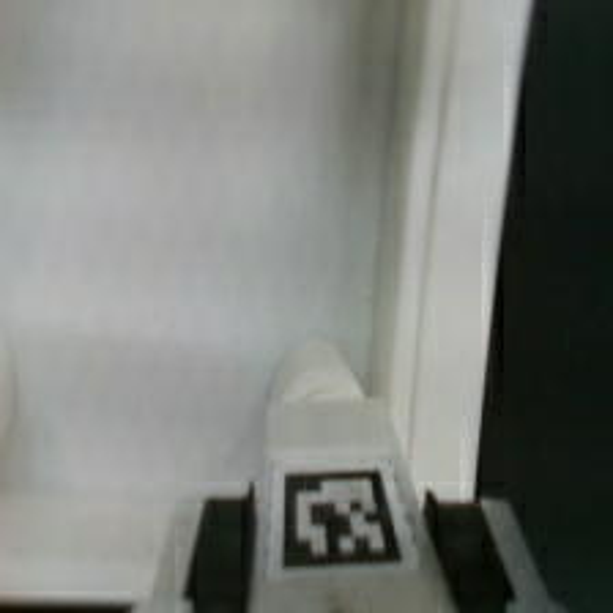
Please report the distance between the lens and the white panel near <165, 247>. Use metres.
0.141 m

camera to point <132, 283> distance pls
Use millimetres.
141 mm

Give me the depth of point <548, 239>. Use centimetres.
15.7 cm

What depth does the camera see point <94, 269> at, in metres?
0.140 m

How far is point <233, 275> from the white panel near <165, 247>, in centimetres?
2.2 cm

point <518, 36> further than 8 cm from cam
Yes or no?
Yes

